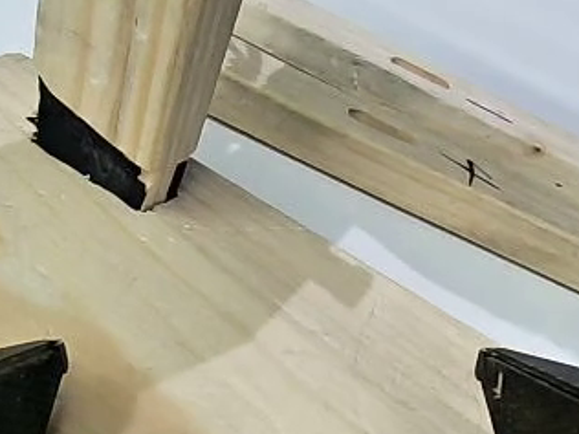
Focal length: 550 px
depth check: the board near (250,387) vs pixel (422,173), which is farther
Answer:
Pixel (422,173).
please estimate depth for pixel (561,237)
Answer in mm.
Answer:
I'd estimate 220 mm.
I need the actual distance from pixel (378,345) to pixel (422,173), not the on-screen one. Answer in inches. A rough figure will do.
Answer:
Roughly 4 in in a straight line.
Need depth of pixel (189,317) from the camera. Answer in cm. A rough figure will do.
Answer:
Its depth is about 12 cm.
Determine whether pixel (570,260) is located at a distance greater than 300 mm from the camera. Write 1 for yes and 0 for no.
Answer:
0
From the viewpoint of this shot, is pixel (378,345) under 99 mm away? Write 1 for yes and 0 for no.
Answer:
0
